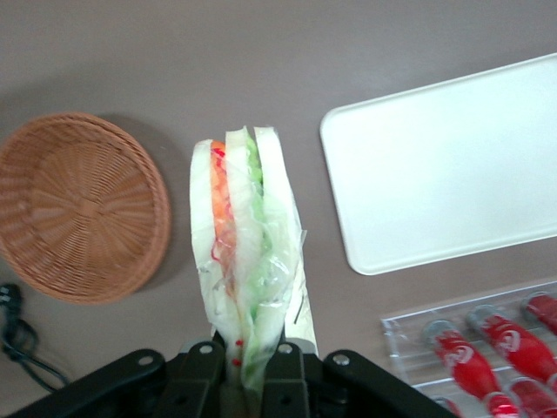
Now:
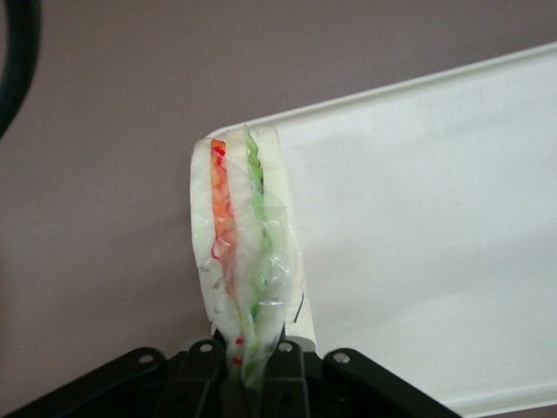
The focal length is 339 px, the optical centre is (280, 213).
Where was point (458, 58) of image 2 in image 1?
[462, 70]
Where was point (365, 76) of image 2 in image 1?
[413, 79]
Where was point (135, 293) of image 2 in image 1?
hidden
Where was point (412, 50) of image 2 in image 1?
[439, 65]
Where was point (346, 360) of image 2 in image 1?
on the gripper
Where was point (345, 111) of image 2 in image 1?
[402, 97]
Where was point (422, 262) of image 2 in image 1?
[439, 177]
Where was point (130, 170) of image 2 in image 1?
[284, 128]
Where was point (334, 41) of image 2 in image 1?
[398, 60]
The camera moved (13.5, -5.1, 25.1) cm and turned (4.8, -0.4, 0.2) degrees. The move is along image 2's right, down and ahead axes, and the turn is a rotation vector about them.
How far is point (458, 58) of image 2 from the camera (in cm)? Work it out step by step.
Same point in image 1: (462, 70)
Lens distortion: small
With the camera's turn undone = (462, 70) rotated by (-4.8, 0.4, -0.2) degrees = (459, 101)
Disparity in y = 101 - 58 = 43 px
Pixels from centre = 101 - 213 = -112 px
Depth = (focal length × move down - pixels from centre × move ahead) / disparity = (339 × (-5.1) - (-112) × 25.1) / 43 = (-1728.9 - (-2811.2)) / 43 = 1082.3 / 43 = 25.2 cm
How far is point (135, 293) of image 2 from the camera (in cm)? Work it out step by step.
Same point in image 1: hidden, so can't triangulate
Estimated depth ≈ 28.6 cm
